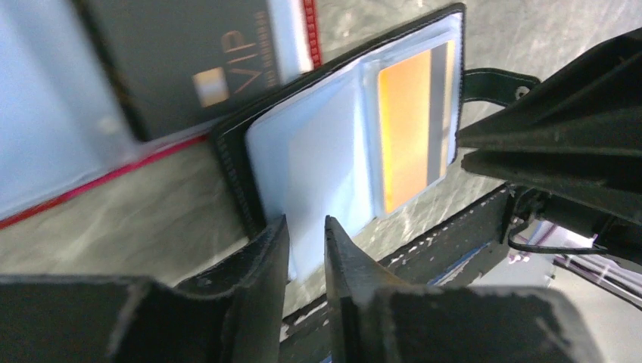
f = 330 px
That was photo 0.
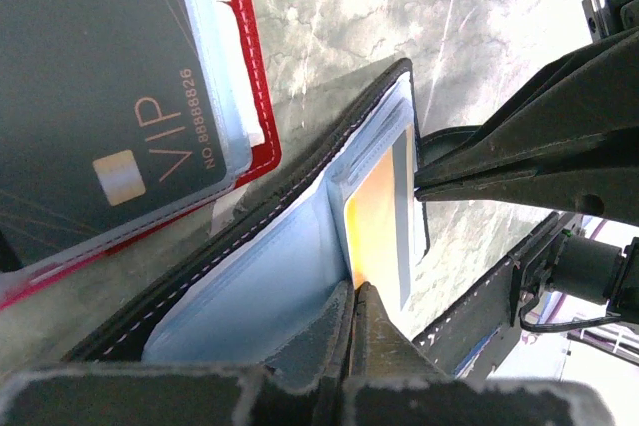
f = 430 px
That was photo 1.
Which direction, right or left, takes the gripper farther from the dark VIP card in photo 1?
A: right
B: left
A
